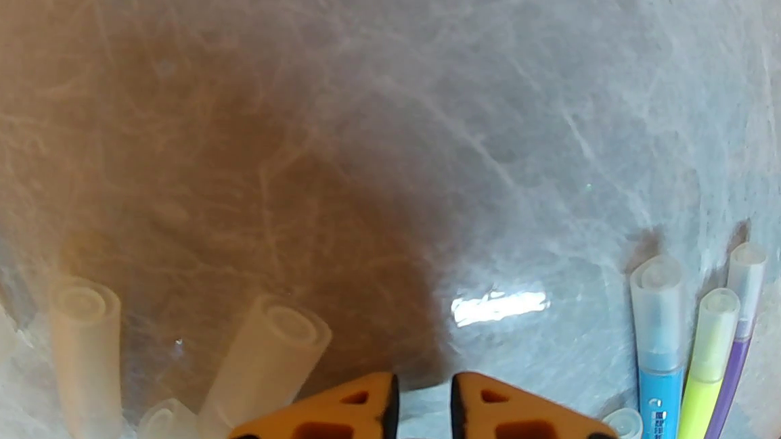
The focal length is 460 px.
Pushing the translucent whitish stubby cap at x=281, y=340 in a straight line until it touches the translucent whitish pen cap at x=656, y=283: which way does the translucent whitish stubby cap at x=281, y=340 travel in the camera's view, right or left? right
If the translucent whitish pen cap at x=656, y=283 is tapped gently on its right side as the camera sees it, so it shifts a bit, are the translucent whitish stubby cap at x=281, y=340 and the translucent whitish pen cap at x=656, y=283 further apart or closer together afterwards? closer together
